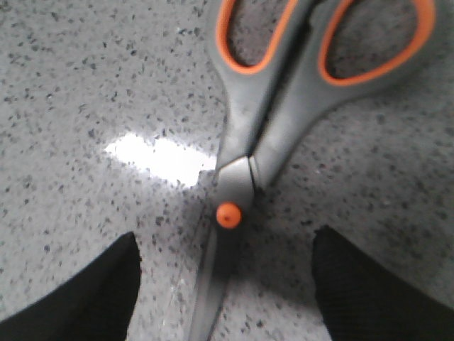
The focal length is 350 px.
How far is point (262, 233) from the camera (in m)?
0.15
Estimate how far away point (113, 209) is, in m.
0.16
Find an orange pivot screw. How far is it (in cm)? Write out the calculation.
Location: (229, 212)
Edge pixels: (229, 202), (229, 228)
Apparent size = 228 - 202 = 26 px
Actual size ≈ 1.1 cm
Distance = focal length × actual size / apparent size = 350 × 1.1 / 26 = 14.8 cm
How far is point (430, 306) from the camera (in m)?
0.07
